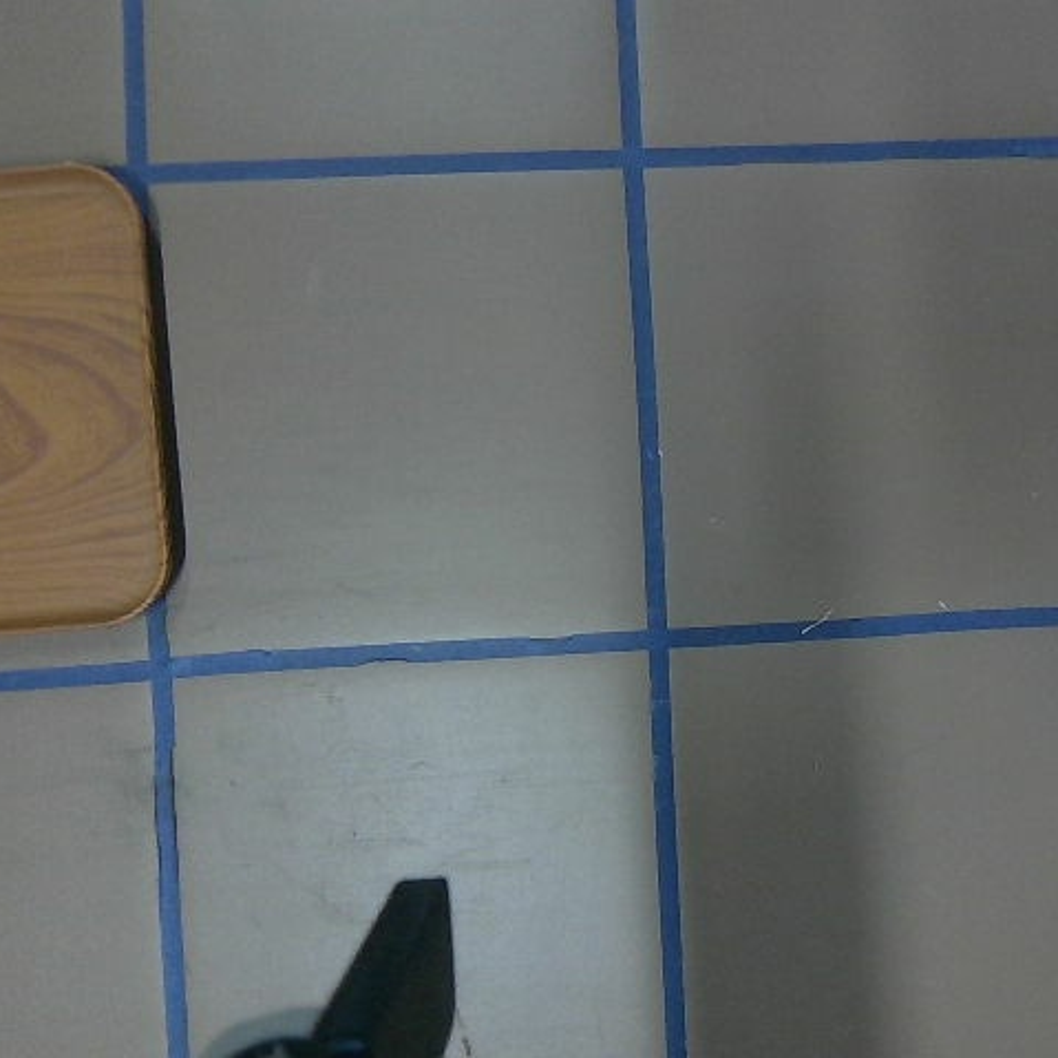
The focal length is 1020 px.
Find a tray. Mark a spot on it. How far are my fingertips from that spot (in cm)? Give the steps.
Where the fingertips would meet: at (756, 898), depth ≈ 16.0 cm
Tray: at (54, 396), depth ≈ 49.2 cm
Forward = object depth - fingertip depth = 49.2 - 16.0 = 33.2 cm
Right of the fingertips ≈ -31.4 cm
Down from the fingertips ≈ -12.1 cm
Straight-line distance = sqrt(forward^2 + right^2 + down^2) = sqrt(33.2^2 + (-31.4)^2 + (-12.1)^2) = 47.3 cm
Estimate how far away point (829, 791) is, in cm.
51.3
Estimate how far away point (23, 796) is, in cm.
49.2
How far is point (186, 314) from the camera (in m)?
0.498
